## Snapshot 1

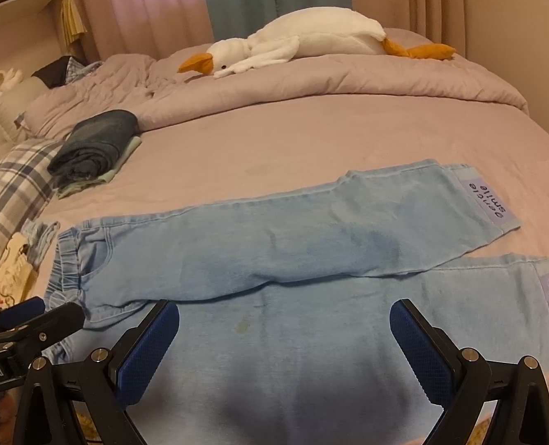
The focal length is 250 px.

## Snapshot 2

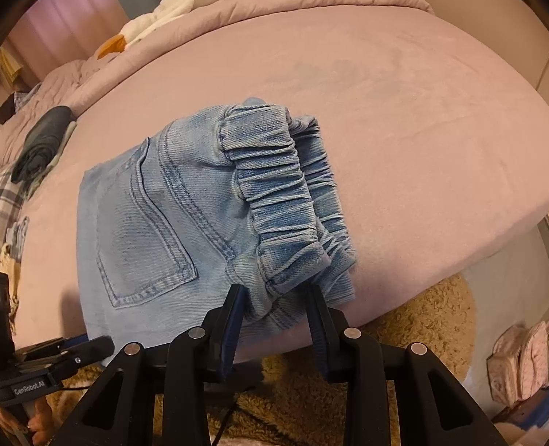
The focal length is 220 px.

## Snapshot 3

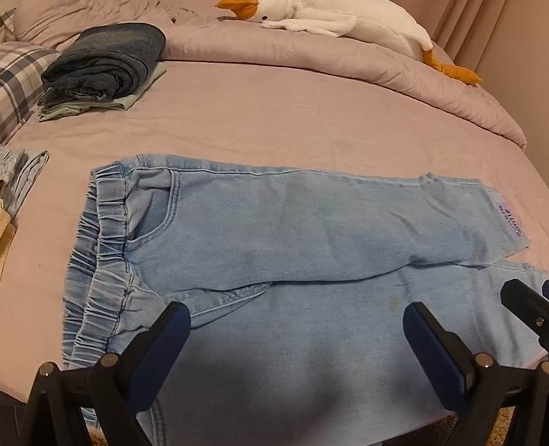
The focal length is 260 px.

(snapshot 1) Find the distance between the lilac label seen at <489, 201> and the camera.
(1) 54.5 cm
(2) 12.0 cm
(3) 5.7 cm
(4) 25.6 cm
4
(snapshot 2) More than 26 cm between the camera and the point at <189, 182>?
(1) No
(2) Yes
1
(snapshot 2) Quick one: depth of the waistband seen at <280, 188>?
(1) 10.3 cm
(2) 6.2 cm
1
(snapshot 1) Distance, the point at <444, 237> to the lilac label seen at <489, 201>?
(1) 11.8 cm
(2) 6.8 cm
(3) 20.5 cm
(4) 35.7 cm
1
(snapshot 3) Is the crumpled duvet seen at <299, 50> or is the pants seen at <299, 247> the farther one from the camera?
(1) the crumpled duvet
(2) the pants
1
